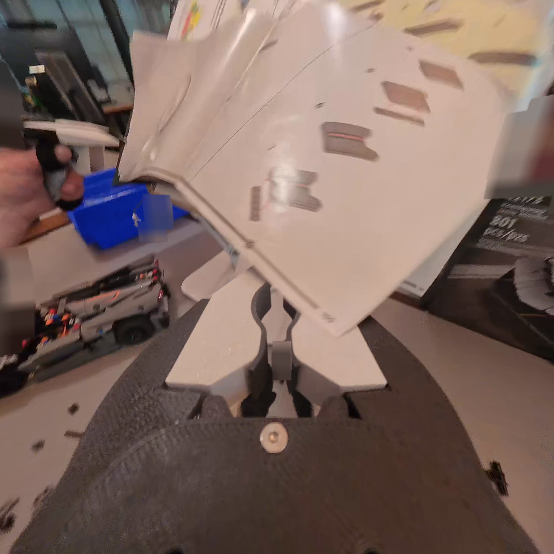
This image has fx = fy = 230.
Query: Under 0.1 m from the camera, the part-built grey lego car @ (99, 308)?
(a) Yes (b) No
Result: (b) No
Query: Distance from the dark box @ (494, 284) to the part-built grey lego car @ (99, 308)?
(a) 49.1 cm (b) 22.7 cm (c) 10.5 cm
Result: (a) 49.1 cm
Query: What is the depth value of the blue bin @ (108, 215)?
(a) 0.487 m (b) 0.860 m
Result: (a) 0.487 m
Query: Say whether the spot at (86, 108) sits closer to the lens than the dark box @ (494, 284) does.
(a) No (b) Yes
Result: (a) No
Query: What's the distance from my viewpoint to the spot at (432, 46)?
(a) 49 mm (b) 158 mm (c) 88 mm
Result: (b) 158 mm
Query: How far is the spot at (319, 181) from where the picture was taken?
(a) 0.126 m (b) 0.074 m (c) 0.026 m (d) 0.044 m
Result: (a) 0.126 m
